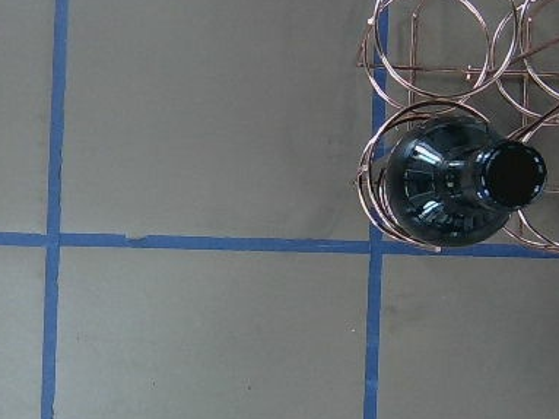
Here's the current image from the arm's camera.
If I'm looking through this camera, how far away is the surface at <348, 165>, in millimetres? The surface at <348, 165> sits about 510 mm away.
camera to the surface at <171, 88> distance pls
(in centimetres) That's 51.7 cm.
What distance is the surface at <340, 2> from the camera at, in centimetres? 51.2 cm or so.
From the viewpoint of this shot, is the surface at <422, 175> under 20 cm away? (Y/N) N
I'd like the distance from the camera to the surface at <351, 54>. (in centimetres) I'd estimate 51.1 cm.
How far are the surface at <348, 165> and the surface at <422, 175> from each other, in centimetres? Around 17.0 cm.
